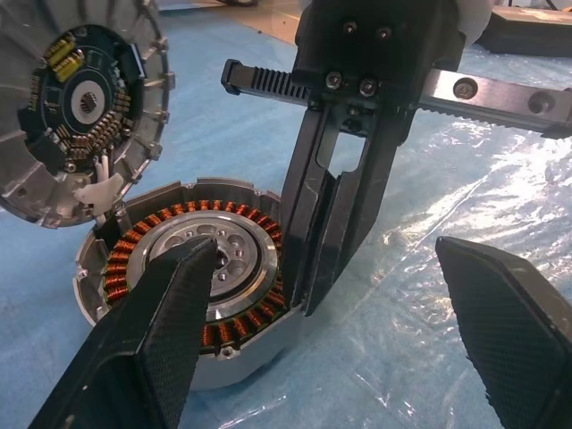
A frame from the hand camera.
* **depth offset the point at (x=424, y=289) relative to the point at (x=256, y=231) (millimeters):** 41
* **distance camera to the point at (x=362, y=91) (millimeters):** 111
* **the point at (x=374, y=120) distance to camera (millimeters):** 115
